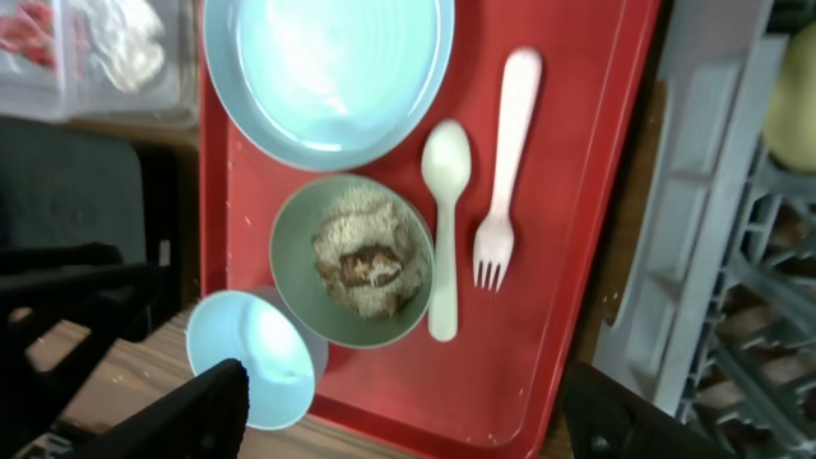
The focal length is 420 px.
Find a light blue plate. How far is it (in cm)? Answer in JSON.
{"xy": [327, 65], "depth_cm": 29.5}
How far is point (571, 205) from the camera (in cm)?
26.8
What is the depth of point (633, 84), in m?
0.231
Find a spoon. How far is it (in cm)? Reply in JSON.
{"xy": [446, 154], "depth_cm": 27.7}
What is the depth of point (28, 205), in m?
0.429
